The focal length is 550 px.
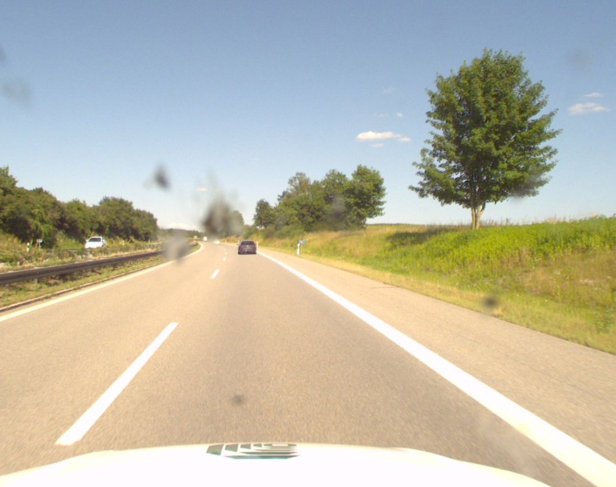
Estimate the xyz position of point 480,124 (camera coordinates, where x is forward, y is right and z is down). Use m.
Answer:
(30.75, 8.98, -6.32)

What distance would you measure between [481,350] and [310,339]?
7.81 ft

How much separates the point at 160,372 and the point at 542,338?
18.3 ft

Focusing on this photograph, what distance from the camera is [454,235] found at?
30.5 meters

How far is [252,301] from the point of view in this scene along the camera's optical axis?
44.7 feet

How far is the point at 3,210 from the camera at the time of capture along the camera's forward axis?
52990 millimetres

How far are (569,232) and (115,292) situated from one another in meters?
15.6

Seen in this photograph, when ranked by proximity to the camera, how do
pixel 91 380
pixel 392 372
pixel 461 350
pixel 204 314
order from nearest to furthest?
pixel 91 380 < pixel 392 372 < pixel 461 350 < pixel 204 314

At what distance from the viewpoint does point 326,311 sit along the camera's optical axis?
11739 millimetres

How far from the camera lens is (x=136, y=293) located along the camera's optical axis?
1624cm

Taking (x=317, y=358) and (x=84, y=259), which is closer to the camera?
(x=317, y=358)

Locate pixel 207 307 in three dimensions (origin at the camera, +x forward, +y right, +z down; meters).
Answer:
(12.47, -2.36, 1.45)

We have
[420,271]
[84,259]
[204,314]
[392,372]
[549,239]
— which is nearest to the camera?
[392,372]

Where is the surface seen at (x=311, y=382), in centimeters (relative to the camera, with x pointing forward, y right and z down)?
(601, 0, 148)

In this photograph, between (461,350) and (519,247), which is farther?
(519,247)

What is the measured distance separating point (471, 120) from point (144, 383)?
27859 mm

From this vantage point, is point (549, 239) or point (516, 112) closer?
point (549, 239)

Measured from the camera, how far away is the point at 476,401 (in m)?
5.29

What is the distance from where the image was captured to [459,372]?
21.8 feet

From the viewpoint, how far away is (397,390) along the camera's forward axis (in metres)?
5.73

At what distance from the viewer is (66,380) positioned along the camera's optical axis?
5903 millimetres

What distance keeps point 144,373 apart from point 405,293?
33.0ft

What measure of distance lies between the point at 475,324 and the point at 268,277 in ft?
43.0
